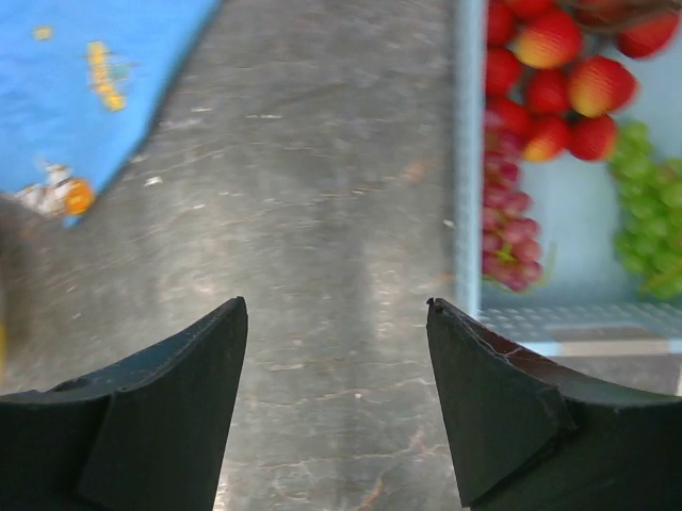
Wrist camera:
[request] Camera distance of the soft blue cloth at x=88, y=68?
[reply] 342 mm
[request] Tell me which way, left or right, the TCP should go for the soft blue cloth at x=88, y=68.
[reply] left
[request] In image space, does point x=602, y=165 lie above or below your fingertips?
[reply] above
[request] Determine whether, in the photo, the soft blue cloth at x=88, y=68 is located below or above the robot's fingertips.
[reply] above
